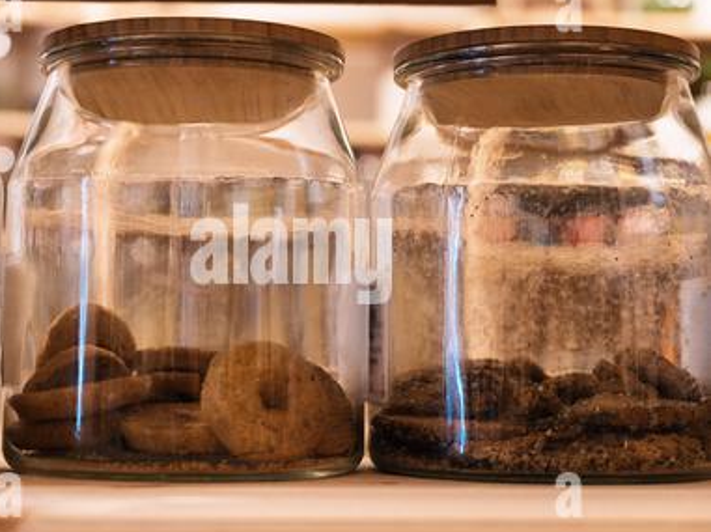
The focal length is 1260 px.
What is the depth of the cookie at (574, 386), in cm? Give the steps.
Endpoints: (551, 393), (597, 380)
Actual span ≈ 2.6 cm
Span in the image = √((597 − 551)² + (393 − 380)²) = 48 px
Depth = focal length × actual span / span in the image = 1260 × 2.6 / 48 = 68.2 cm
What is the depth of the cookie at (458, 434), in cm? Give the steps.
Endpoints: (371, 421), (526, 436)
Actual span ≈ 8.6 cm
Span in the image = √((526 − 371)² + (436 − 421)²) = 156 px
Depth = focal length × actual span / span in the image = 1260 × 8.6 / 156 = 69.5 cm
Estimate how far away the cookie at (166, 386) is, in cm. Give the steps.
Endpoints: (141, 375), (200, 375)
Actual span ≈ 3.2 cm
Span in the image = 200 − 141 = 59 px
Depth = focal length × actual span / span in the image = 1260 × 3.2 / 59 = 68.3 cm
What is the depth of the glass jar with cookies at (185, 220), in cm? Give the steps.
Endpoints: (185, 17), (185, 479)
Actual span ≈ 26.1 cm
Span in the image = 479 − 17 = 462 px
Depth = focal length × actual span / span in the image = 1260 × 26.1 / 462 = 71.2 cm
